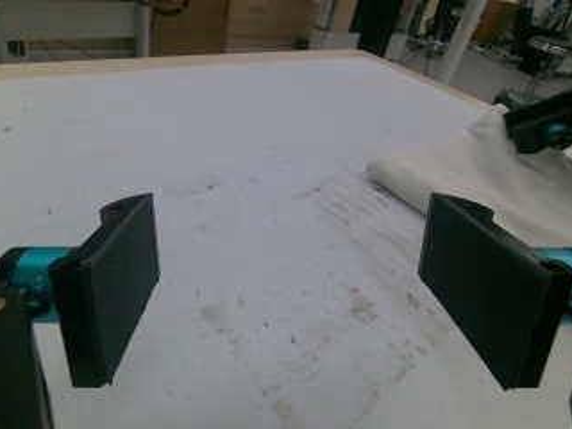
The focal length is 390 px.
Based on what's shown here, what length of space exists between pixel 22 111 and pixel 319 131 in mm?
244

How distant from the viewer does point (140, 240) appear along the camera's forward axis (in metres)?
0.09

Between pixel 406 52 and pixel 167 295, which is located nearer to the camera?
pixel 167 295

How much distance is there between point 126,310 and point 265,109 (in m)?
0.31

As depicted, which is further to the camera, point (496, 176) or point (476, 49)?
point (476, 49)

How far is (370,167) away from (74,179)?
0.21 m

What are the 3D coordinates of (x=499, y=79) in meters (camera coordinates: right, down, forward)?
(1.696, -1.077, 3.218)

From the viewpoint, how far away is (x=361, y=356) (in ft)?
0.57

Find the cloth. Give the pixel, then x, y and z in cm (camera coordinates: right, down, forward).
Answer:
(494, 179), at (16.4, -2.8, 32.0)

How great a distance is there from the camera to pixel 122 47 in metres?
1.94

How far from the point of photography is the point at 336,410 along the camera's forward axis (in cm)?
15.2

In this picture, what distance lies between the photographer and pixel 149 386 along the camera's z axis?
0.14 m

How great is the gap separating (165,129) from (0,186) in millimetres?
126

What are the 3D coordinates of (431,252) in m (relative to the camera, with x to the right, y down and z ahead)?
(0.040, 0.011, 0.110)

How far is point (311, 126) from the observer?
0.37 meters

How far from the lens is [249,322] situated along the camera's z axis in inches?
6.90

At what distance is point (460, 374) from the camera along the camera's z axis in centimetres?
17.9

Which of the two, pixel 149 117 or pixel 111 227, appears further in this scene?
pixel 149 117
